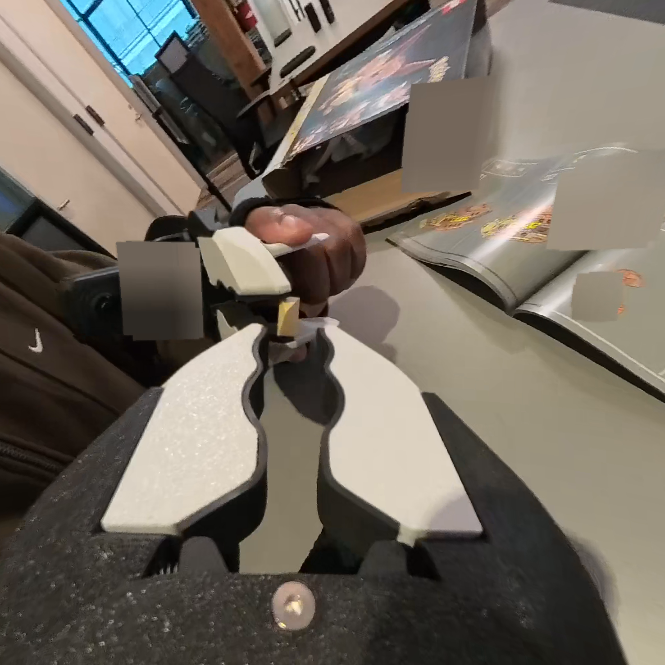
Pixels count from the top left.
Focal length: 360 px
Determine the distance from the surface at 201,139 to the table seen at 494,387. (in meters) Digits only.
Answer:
5.351
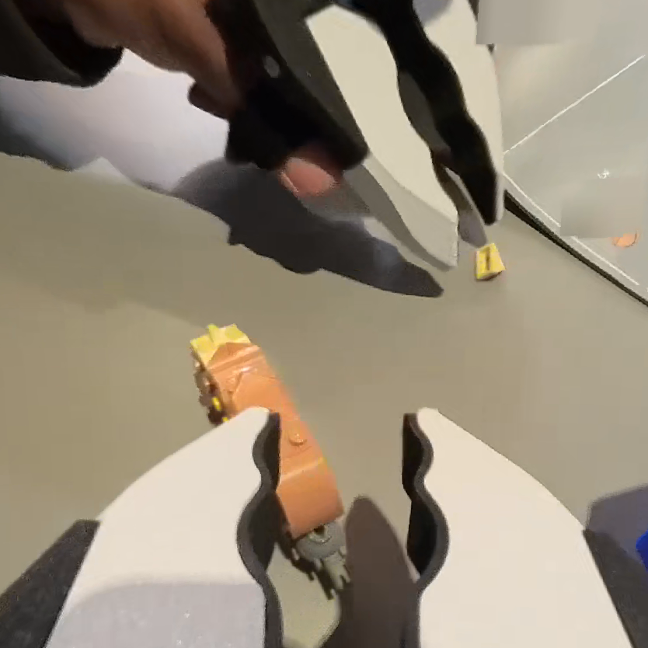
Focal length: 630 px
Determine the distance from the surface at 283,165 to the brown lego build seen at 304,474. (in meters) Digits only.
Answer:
0.116
